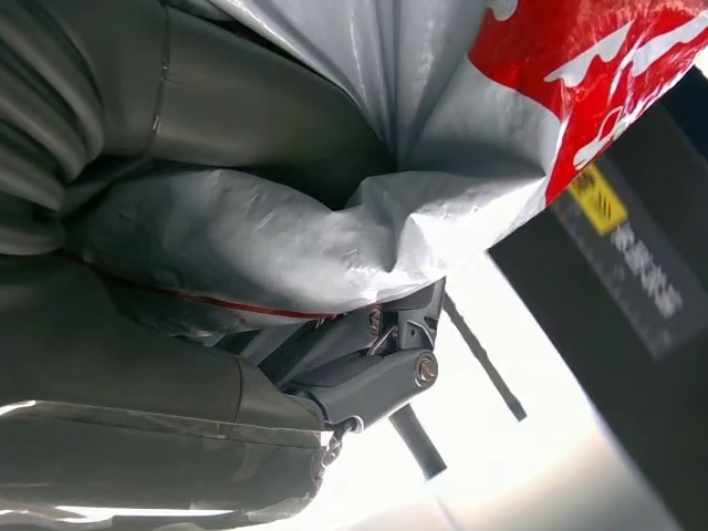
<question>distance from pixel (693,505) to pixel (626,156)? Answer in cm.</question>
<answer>The estimated distance from pixel (626,156) to pixel (693,505) is 22.1 cm.</answer>
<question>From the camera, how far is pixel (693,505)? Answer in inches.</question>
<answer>Seen from the camera, pixel (693,505) lies at a depth of 10.6 in.</answer>
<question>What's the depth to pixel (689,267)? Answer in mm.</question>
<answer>From the viewpoint of this photo, pixel (689,267) is 282 mm away.</answer>
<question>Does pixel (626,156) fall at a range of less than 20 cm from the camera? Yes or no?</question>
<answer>no</answer>
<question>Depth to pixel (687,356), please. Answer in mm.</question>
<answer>The camera sees pixel (687,356) at a depth of 277 mm.</answer>
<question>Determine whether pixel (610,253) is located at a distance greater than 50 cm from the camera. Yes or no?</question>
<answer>no</answer>
